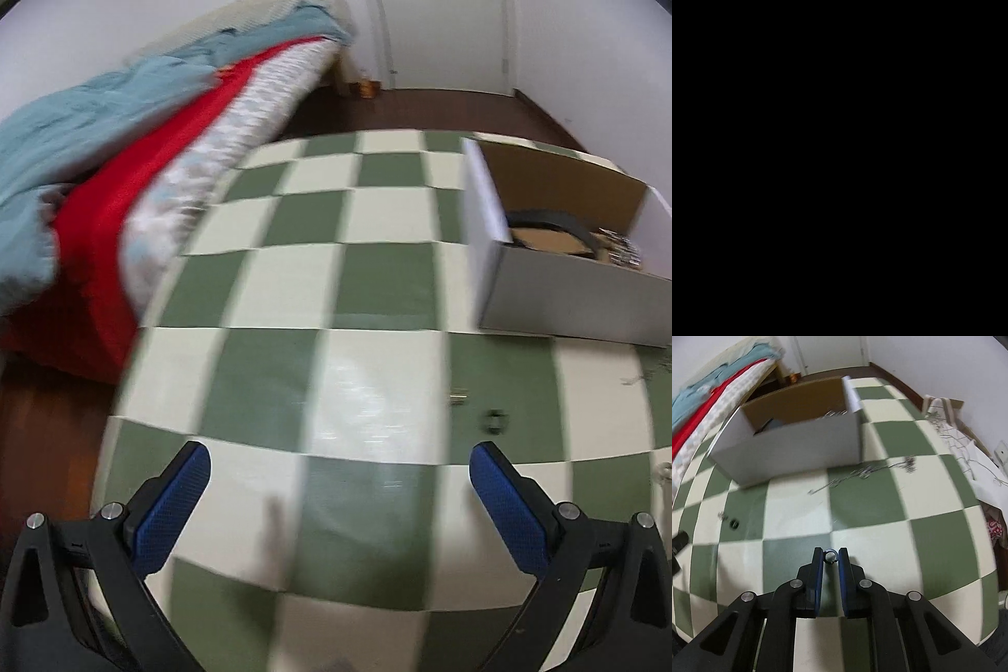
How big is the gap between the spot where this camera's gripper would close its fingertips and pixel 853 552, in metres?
0.02

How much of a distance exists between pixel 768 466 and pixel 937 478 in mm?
201

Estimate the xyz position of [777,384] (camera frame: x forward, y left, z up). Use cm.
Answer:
(162.8, 83.3, 167.9)

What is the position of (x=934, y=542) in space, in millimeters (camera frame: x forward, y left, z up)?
(133, -93, -36)

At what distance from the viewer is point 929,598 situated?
0.11m

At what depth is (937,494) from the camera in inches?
6.12

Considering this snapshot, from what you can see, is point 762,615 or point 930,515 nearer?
point 762,615

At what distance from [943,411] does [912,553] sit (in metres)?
0.73

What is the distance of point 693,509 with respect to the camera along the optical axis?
198 mm

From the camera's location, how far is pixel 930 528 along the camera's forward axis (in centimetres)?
14.0

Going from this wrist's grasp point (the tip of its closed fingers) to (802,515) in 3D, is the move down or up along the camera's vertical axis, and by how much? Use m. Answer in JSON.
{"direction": "up", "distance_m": 0.031}

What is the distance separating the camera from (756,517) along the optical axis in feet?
0.56

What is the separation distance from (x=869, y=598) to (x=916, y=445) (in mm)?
200

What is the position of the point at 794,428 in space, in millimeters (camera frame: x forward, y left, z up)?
(131, 41, 70)

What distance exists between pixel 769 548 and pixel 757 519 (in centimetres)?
4.0

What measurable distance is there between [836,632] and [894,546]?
0.312 feet

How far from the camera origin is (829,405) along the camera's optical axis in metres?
0.22

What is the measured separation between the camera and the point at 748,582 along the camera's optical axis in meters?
0.14

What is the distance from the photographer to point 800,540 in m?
0.15

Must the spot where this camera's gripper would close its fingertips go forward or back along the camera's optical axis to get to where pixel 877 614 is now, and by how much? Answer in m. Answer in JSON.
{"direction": "back", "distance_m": 0.073}

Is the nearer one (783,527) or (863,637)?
(863,637)

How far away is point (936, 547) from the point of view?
131 mm

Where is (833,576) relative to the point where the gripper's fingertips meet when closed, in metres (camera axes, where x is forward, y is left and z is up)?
(0.005, -0.001, -0.022)

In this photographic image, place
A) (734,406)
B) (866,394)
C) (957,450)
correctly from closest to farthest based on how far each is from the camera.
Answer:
1. (866,394)
2. (957,450)
3. (734,406)

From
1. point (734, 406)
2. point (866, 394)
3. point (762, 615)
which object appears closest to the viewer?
point (762, 615)

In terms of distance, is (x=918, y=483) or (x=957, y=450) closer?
(x=918, y=483)

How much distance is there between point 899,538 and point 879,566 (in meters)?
0.03
